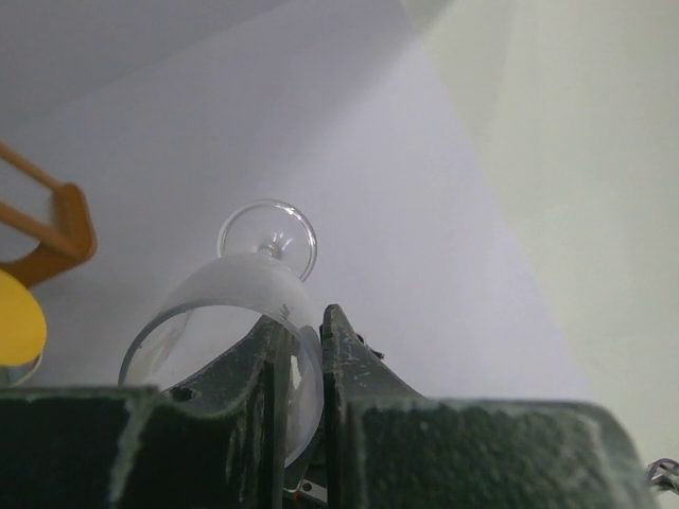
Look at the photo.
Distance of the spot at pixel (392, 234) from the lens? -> 801mm.
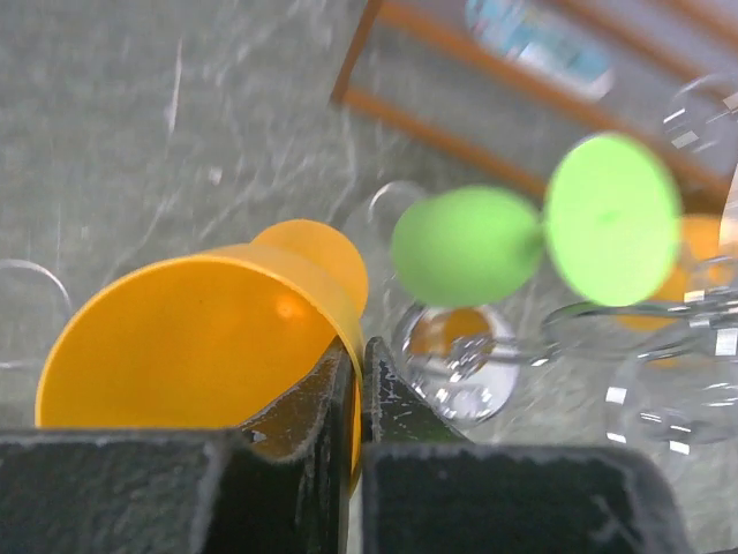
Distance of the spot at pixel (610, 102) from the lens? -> 501mm.
